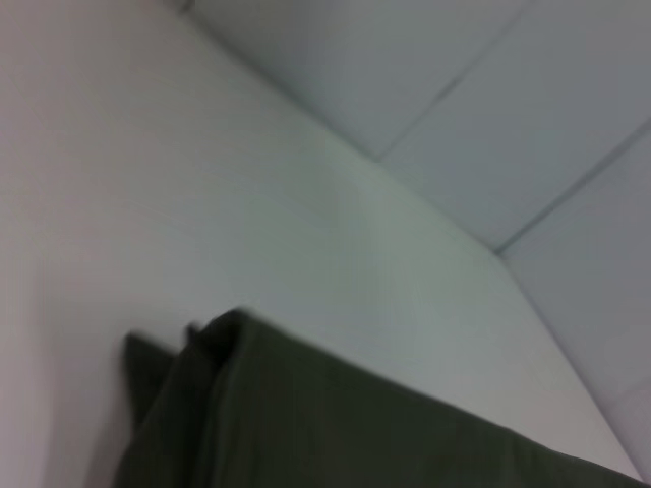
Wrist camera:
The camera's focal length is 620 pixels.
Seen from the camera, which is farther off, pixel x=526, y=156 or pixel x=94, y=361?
Pixel x=526, y=156
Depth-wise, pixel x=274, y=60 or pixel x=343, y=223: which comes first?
Pixel x=343, y=223
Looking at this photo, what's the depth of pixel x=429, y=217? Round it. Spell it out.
One hundred six centimetres
